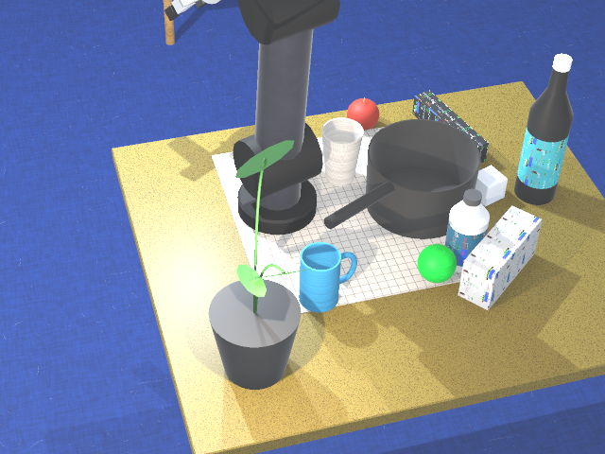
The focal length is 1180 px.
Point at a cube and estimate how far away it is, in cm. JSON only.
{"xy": [491, 184], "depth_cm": 214.0}
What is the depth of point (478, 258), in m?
1.947
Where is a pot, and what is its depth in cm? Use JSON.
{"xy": [415, 167], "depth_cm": 223.1}
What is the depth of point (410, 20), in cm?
389.9
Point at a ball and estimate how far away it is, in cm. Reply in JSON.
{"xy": [437, 263], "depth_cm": 197.5}
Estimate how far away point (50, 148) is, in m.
3.386
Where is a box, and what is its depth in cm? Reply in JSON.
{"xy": [499, 257], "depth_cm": 195.0}
